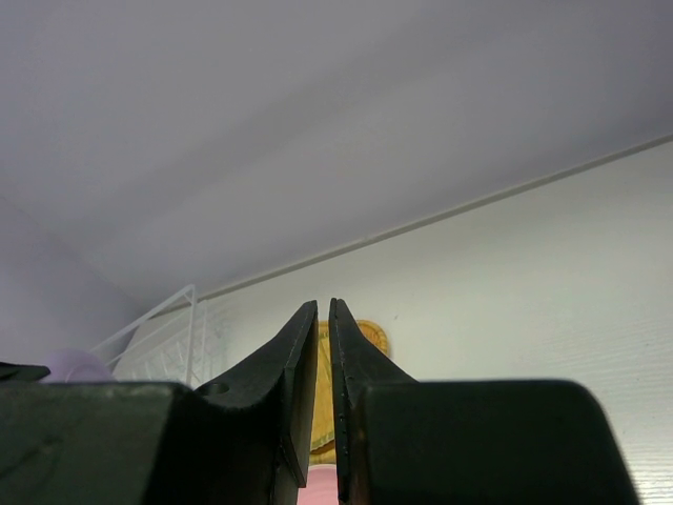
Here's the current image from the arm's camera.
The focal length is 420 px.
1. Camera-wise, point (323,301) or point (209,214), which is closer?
Going with point (323,301).
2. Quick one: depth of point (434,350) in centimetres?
Close to 50.3 centimeters.
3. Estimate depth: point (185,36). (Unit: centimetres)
About 57.5 centimeters.
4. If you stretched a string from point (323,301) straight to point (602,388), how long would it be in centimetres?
Close to 41.4 centimeters.
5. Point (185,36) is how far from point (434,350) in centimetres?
I'd say 54.1 centimeters.
